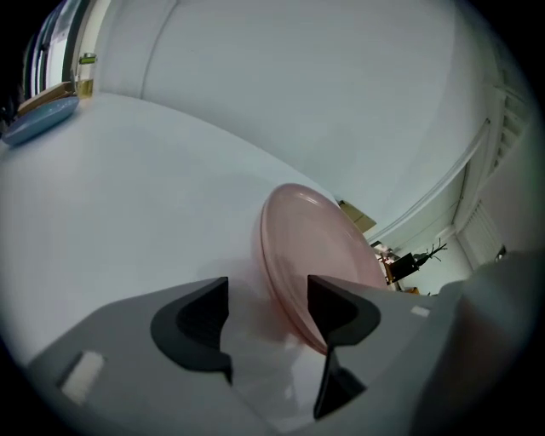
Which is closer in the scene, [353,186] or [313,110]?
[313,110]

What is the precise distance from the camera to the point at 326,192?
0.455 meters

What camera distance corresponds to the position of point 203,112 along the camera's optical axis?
35.5cm

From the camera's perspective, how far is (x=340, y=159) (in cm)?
52.3

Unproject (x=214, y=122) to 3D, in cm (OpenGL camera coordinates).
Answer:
(-20.4, 34.5, -38.5)

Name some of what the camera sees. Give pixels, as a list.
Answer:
- blue plate (43, 120)
- pink plate (317, 249)

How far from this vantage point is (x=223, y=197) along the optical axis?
0.167 metres

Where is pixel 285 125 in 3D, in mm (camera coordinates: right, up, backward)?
(58, 339, -417)

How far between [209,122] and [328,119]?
445 millimetres

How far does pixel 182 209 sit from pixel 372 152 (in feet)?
2.479

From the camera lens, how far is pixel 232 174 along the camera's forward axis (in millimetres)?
210

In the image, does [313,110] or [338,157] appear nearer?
[313,110]

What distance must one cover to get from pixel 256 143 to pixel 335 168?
384 millimetres

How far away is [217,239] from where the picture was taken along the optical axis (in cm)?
12.8

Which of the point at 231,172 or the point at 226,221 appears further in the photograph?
the point at 231,172

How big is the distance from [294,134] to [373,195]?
65.2cm

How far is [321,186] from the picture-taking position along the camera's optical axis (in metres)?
0.628

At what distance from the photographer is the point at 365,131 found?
16.40 inches
